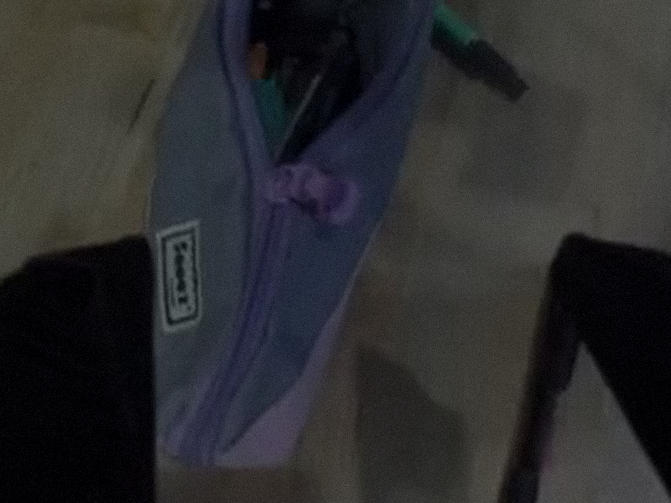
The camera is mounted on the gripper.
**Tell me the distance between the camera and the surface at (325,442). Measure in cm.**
Roughly 38 cm

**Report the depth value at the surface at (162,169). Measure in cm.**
Roughly 35 cm

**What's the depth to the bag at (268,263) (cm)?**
Roughly 30 cm

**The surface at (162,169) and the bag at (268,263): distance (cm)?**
Roughly 8 cm

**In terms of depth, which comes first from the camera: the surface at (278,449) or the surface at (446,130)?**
The surface at (278,449)

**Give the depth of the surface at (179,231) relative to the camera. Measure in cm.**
Roughly 33 cm

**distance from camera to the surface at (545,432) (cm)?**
Roughly 39 cm

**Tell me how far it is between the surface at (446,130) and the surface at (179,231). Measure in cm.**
Roughly 16 cm

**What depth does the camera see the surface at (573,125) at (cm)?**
Roughly 45 cm

